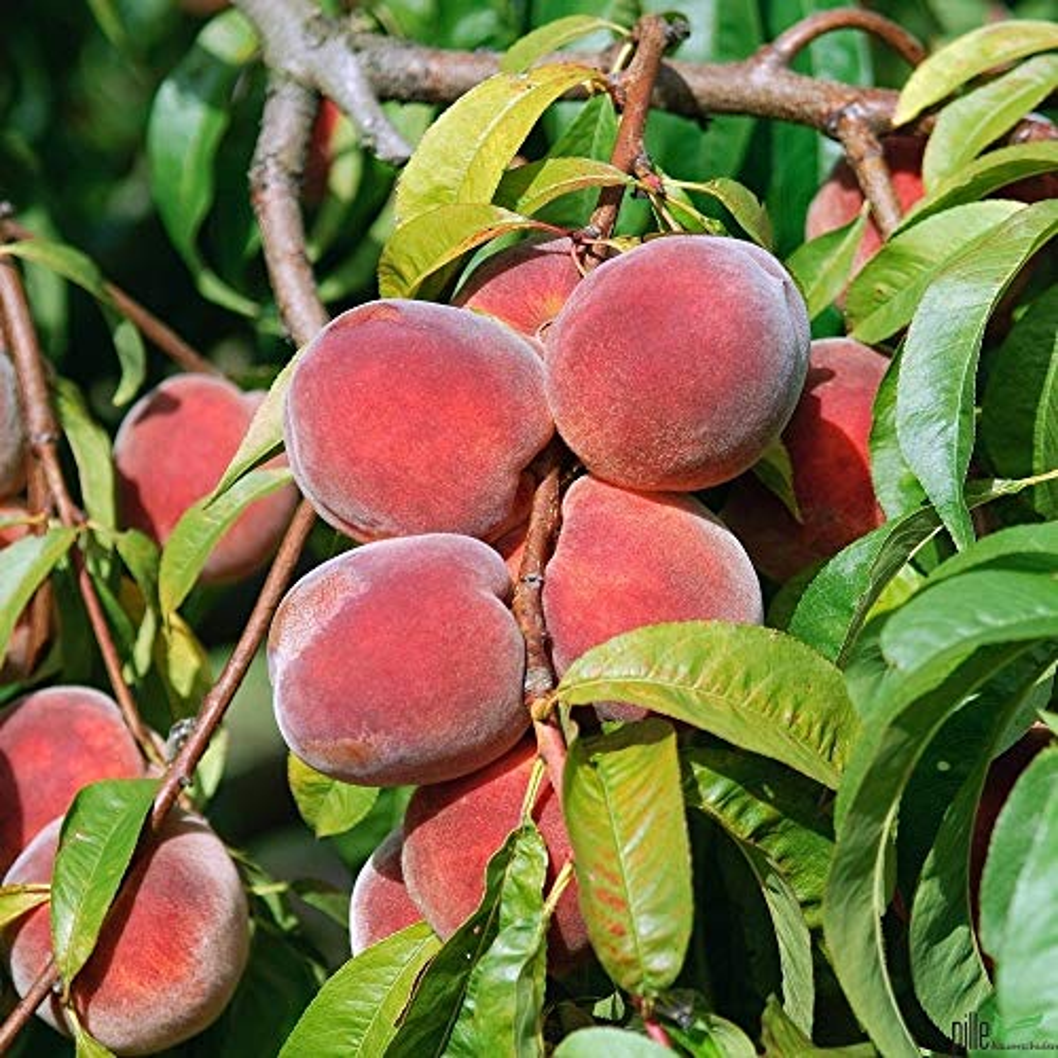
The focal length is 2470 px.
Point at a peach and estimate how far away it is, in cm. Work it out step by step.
Pixel: (417, 422)
Endpoints: (286, 415), (553, 428)
Apparent span = √((553 - 286)² + (428 - 415)²) = 267 px
True span ≈ 6.5 cm
Depth = focal length · true span / apparent span = 2470 · 6.5 / 267 = 60.1 cm
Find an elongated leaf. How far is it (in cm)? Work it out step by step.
Pixel: (728, 688)
Endpoints: (587, 652), (858, 724)
Apparent span = √((858 - 587)² + (724 - 652)²) = 280 px
True span ≈ 6.3 cm
Depth = focal length · true span / apparent span = 2470 · 6.3 / 280 = 55.6 cm
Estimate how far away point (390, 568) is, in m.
0.58
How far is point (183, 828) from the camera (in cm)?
72.8
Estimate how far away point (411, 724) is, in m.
0.56
